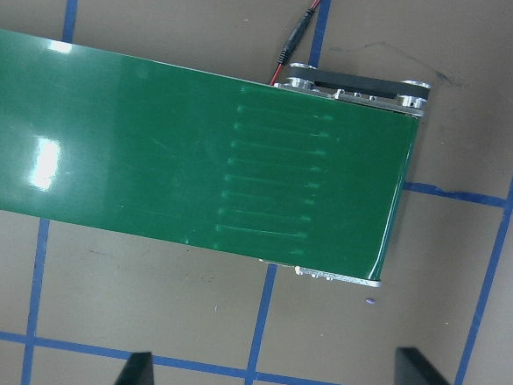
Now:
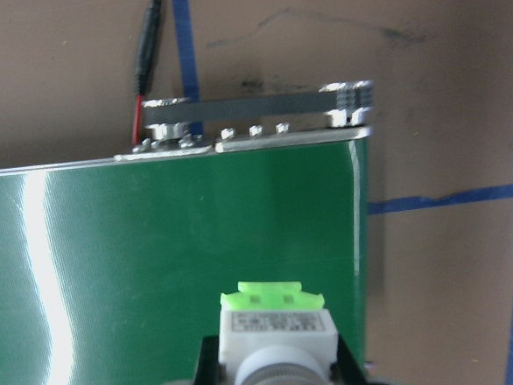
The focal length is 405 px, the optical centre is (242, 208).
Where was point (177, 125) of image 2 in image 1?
[307, 81]
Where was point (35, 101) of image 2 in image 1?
[215, 49]
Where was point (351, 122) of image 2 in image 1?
[413, 106]
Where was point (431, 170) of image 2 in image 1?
[446, 170]
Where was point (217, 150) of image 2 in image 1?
[335, 97]
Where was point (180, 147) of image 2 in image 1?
[312, 91]
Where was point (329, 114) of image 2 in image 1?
[402, 97]
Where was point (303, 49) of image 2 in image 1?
[386, 68]
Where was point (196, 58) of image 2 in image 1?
[321, 53]
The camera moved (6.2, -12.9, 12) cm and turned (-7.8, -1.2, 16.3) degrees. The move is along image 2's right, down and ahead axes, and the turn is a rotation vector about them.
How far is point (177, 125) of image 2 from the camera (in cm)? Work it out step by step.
In image 1: (307, 81)
Lens distortion: small
Corrected for the turn = (307, 81) rotated by (7.8, 1.2, -16.3) degrees = (271, 2)
Disparity in y = 2 - 125 = -123 px
Pixels from centre = 2 - 208 = -206 px
Depth = (focal length * move down - pixels from centre * move ahead) / disparity = (405 * (-12.9) - (-206) * 12) / (-123) = (-5224.5 - (-2472)) / (-123) = -2752.5 / (-123) = 22.4 cm
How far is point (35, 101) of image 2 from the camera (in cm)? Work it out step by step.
In image 1: (215, 49)
Lens distortion: small
Corrected for the turn = (215, 49) rotated by (7.8, 1.2, -16.3) degrees = (168, -3)
Disparity in x = 168 - 35 = 133 px
Pixels from centre = 168 - 242 = -74 px
Depth = (focal length * move right - pixels from centre * move ahead) / disparity = (405 * 6.2 - (-74) * 12) / 133 = (2511 - (-888)) / 133 = 3399 / 133 = 25.6 cm
